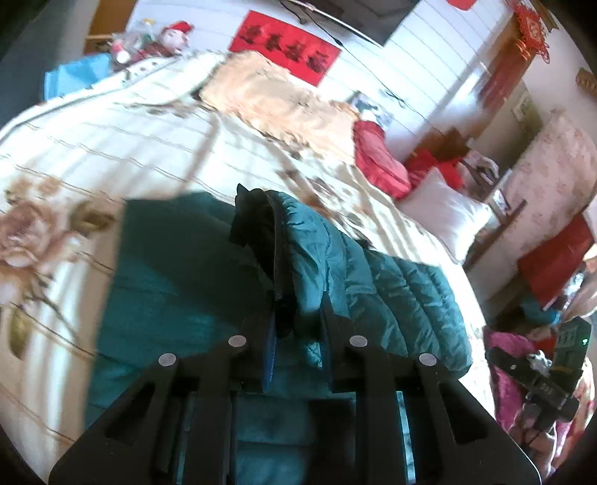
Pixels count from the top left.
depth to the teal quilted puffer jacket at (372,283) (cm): 16
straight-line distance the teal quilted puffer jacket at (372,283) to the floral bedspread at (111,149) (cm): 45
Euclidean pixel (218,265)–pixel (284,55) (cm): 109
